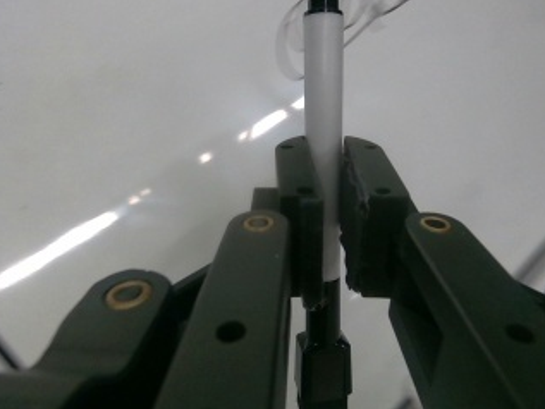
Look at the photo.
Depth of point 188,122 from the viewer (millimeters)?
roughly 151 mm
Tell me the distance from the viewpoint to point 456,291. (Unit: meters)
roughly 0.058 m
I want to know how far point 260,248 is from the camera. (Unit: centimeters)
roughly 7.2 cm
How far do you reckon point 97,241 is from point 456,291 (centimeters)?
roughly 12.2 cm
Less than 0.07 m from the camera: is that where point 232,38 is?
no
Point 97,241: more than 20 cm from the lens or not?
no
